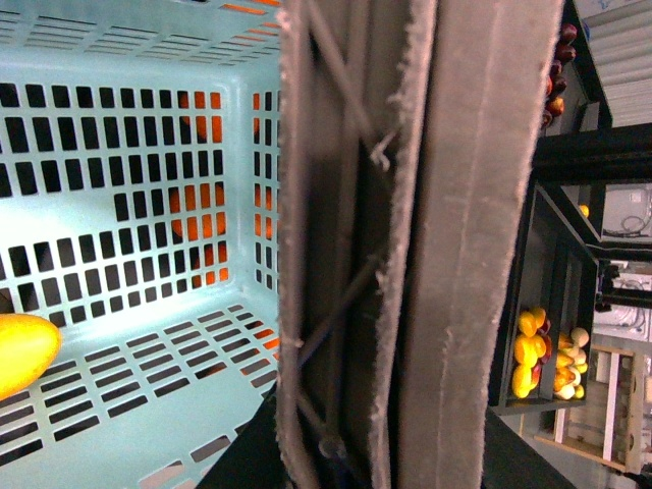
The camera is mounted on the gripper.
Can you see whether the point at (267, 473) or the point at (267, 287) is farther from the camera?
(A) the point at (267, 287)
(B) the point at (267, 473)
A
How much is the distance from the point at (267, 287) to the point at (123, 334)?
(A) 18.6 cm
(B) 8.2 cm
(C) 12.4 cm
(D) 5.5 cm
C
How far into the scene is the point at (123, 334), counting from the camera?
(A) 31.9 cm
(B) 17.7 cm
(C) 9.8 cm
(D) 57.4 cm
A
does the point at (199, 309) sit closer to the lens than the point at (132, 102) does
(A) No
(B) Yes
A
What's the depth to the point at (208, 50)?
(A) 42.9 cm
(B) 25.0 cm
B
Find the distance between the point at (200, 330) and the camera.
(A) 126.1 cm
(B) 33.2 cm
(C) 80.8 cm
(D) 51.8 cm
B
